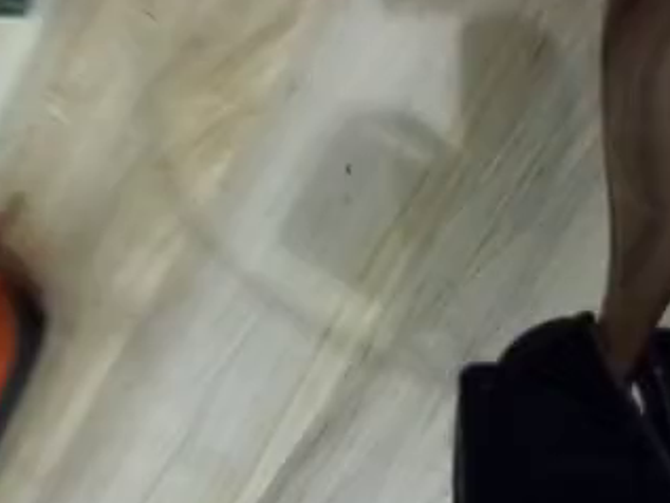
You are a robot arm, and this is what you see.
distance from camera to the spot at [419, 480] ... 37 centimetres
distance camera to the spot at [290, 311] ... 35 centimetres
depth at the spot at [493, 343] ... 34 centimetres
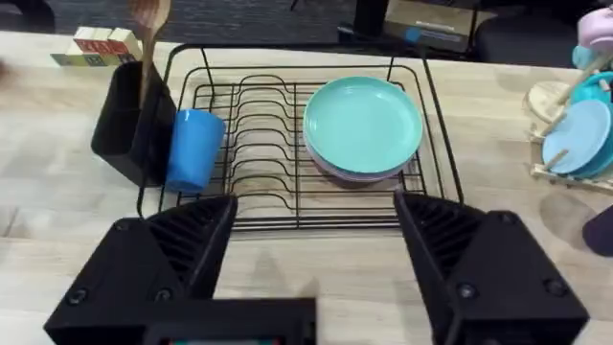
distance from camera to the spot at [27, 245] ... 49 centimetres
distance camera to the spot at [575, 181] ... 53 centimetres
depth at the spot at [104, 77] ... 64 centimetres
